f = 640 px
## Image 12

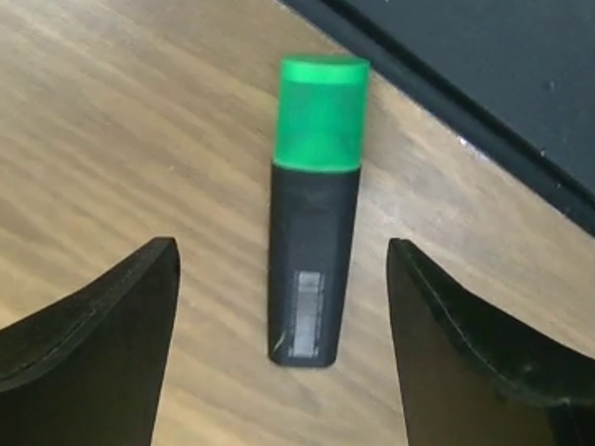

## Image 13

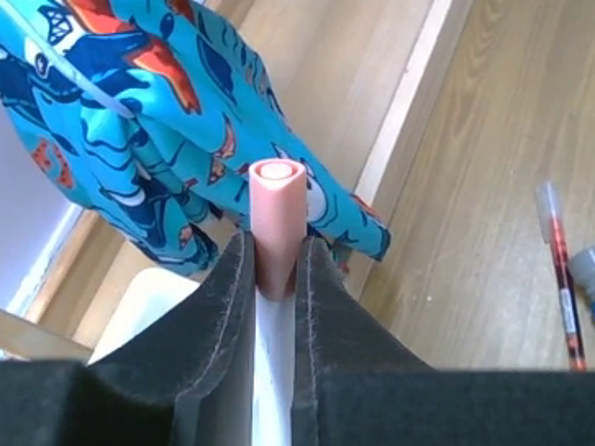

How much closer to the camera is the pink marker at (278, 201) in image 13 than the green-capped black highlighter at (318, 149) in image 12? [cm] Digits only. 5.6
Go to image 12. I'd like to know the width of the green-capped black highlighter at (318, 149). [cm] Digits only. 2.6
